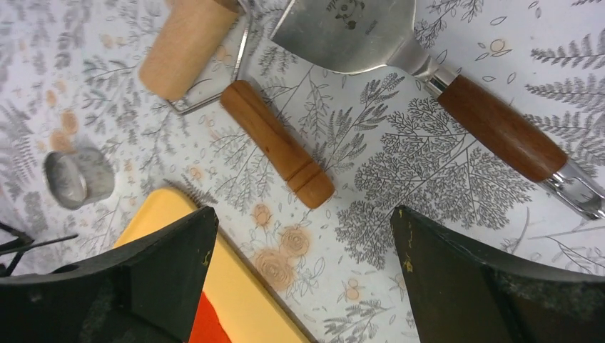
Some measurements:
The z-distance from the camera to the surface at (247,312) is 321mm.
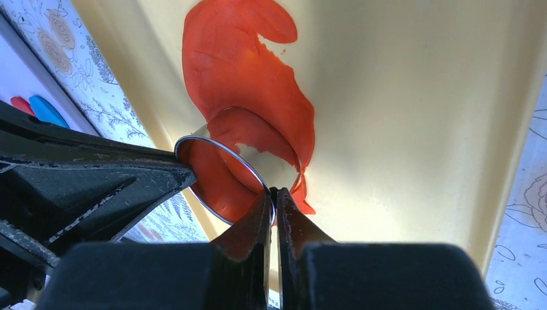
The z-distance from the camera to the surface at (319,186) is 169mm.
